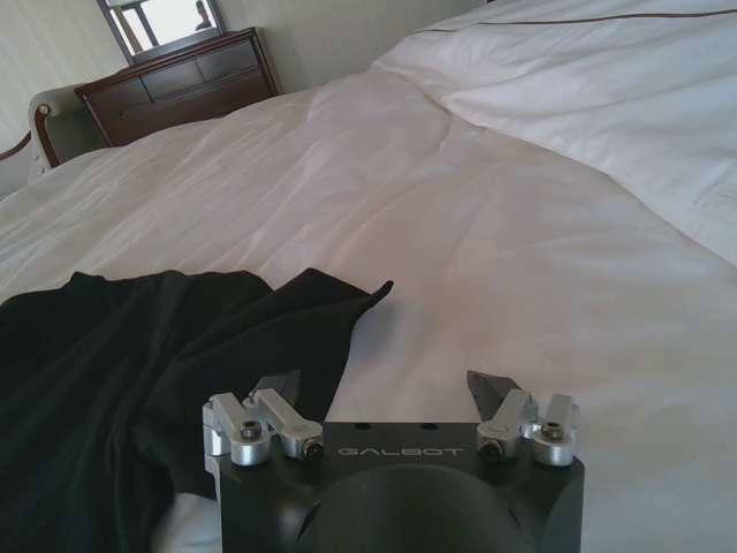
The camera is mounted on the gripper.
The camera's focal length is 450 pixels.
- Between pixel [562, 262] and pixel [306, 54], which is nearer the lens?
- Pixel [562, 262].
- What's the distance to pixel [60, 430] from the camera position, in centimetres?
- 28.0 cm.
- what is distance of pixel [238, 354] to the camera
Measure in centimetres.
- 27.4 cm.
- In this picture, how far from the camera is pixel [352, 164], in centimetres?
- 56.3 cm.
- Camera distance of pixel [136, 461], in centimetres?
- 24.0 cm.
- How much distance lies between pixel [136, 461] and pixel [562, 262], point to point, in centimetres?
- 27.2 cm.
